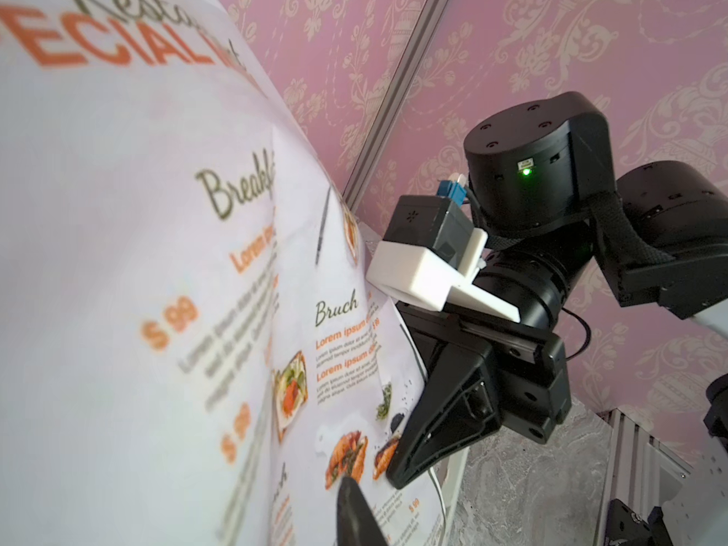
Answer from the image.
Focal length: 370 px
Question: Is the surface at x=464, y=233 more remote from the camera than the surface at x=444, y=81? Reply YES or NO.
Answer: NO

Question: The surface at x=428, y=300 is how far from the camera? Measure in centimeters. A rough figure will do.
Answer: 18cm

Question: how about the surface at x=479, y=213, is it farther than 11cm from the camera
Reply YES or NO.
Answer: YES

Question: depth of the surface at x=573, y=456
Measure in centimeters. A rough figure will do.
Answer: 73cm

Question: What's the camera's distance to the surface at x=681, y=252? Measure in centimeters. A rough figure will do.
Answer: 24cm

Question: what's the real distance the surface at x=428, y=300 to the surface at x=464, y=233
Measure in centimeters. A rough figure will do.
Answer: 4cm

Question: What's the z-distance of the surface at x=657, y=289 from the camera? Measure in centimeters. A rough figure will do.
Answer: 25cm

